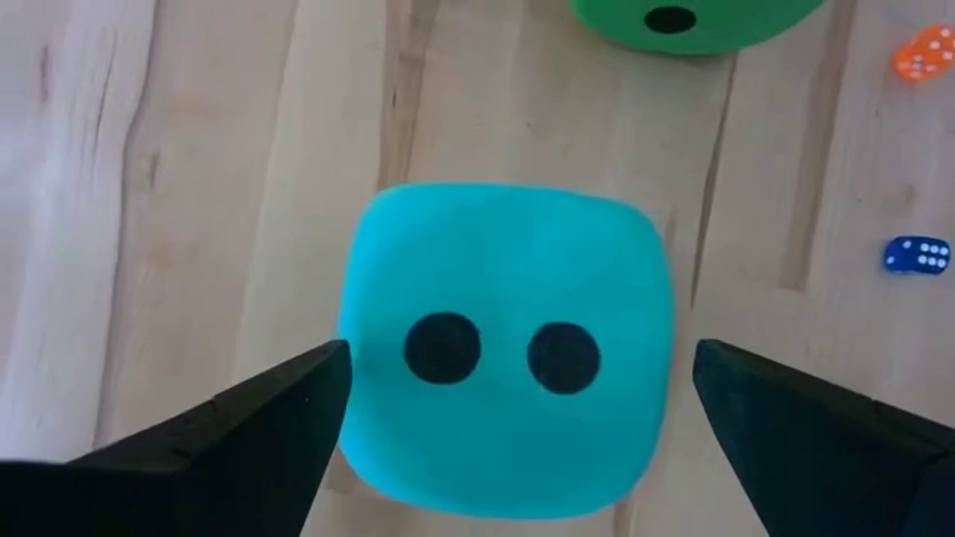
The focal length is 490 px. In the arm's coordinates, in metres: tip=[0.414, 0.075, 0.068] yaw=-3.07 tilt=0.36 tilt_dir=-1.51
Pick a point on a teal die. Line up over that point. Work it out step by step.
Teal die: at (505, 328)
Spot straight below the gripper: (524, 352)
Offset right in the image ≈ -0.005 m
Offset up in the image ≈ 0.005 m
Image right, in the arm's axes = (cos(yaw), sin(yaw)) = (cos(-3.07), sin(-3.07)) = (-0.997, -0.072)
Image up, in the arm's axes = (-sin(yaw), cos(yaw)) = (0.072, -0.997)
Move = offset right * image right + offset up * image up = -0.005 * (-0.997, -0.072) + 0.005 * (0.072, -0.997) = (0.005, -0.005) m
Goal = tip + move = (0.414, 0.075) + (0.005, -0.005) = (0.419, 0.070) m
Distance to move = sqrt(0.005^2 + (-0.005)^2) = 0.007 m
Lined up before the move (within 0.02 m)? 0.007 < 0.02, so yes
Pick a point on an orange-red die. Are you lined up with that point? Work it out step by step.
Orange-red die: at (922, 60)
Spot straight below the gripper: (524, 352)
Offset right in the image ≈ 0.161 m
Offset up in the image ≈ 0.101 m
Image right, in the arm's axes = (cos(yaw), sin(yaw)) = (cos(-3.07), sin(-3.07)) = (-0.997, -0.072)
Image up, in the arm's axes = (-sin(yaw), cos(yaw)) = (0.072, -0.997)
Move = offset right * image right + offset up * image up = 0.161 * (-0.997, -0.072) + 0.101 * (0.072, -0.997) = (-0.153, -0.112) m
Goal = tip + move = (0.414, 0.075) + (-0.153, -0.112) = (0.261, -0.037) m
Distance to move = sqrt((-0.153)^2 + (-0.112)^2) = 0.190 m
Lined up (within 0.02 m)? 0.190 >= 0.02, so no
